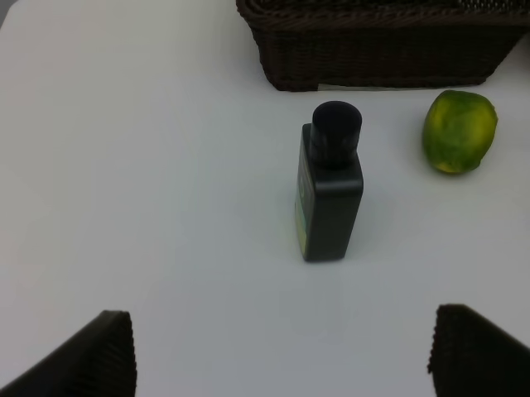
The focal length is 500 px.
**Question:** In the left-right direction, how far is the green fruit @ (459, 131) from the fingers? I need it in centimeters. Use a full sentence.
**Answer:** The arm's lateral step to align the jaws with the green fruit @ (459, 131) is 16.1 cm to the right.

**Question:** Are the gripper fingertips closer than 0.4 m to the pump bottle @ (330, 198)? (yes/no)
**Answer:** yes

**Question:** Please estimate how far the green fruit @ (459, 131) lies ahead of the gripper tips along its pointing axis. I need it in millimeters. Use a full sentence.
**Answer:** The gripper's remaining advance to be level with the green fruit @ (459, 131) is 320 mm.

